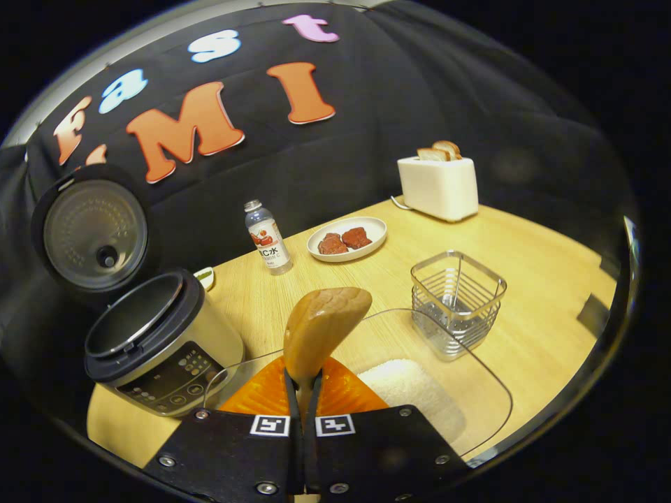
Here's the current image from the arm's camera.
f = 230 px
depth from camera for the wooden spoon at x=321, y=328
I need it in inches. Approx. 3.6 in.
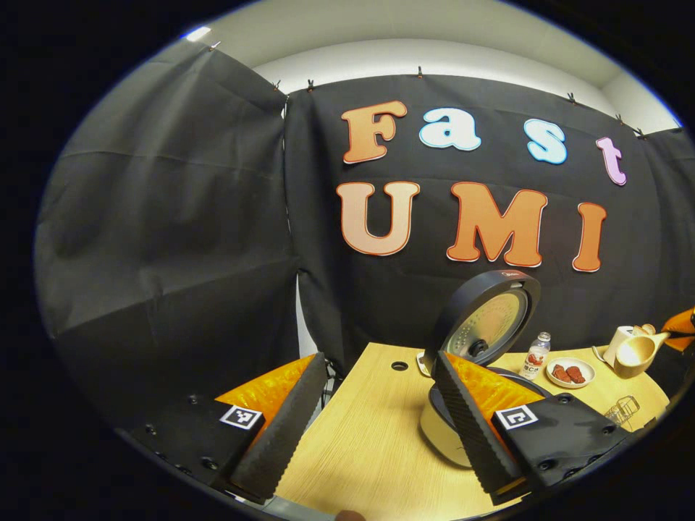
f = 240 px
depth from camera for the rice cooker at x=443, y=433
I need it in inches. Approx. 10.7 in.
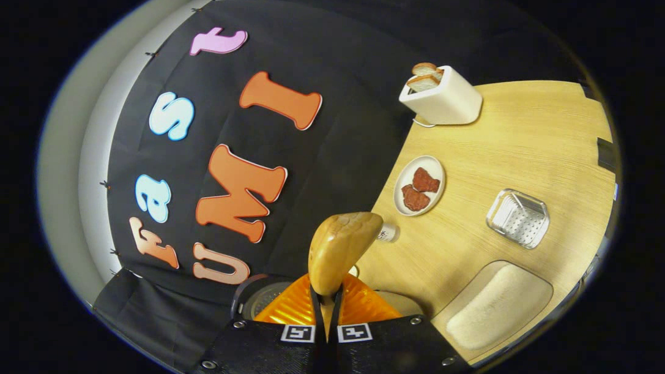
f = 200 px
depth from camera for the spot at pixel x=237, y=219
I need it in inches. Approx. 27.9 in.
